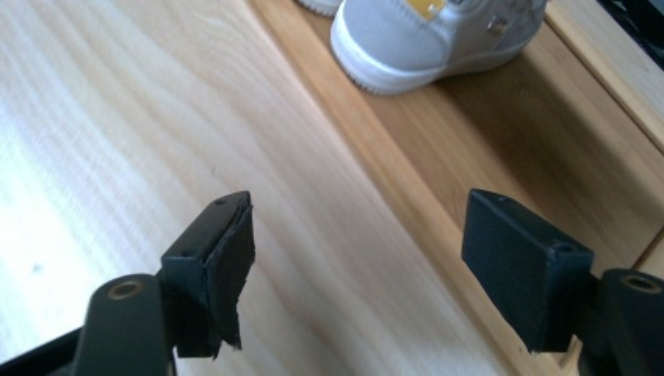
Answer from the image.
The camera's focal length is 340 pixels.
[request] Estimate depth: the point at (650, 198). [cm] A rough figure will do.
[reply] 23 centimeters.
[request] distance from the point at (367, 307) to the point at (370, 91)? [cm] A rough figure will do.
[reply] 12 centimeters.
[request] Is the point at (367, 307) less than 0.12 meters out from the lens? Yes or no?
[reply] No.
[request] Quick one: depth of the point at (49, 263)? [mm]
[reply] 129 millimeters.
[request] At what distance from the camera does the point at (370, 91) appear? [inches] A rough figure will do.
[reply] 8 inches.
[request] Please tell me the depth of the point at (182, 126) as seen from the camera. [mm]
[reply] 162 millimeters.
